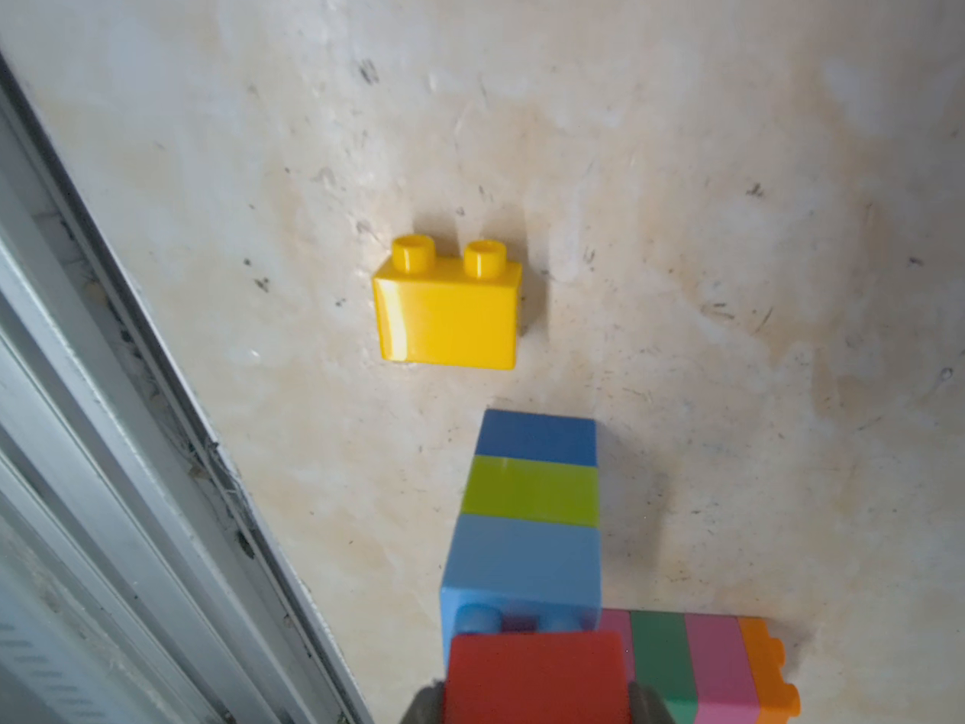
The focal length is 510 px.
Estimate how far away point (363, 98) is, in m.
0.106
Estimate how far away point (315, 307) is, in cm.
13.3
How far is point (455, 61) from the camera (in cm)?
10.1
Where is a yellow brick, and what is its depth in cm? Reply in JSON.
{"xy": [446, 303], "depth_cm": 11.4}
